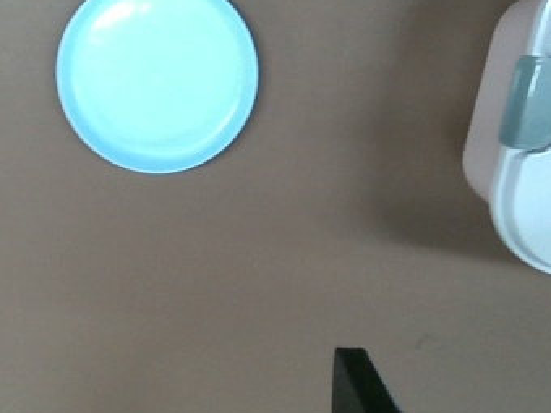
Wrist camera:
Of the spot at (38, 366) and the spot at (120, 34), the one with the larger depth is the spot at (38, 366).
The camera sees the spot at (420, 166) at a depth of 61.9 centimetres.
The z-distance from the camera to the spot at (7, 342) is 63.8 centimetres.
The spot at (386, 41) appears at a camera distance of 58.5 centimetres.
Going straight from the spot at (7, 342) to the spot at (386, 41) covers 48.4 centimetres.
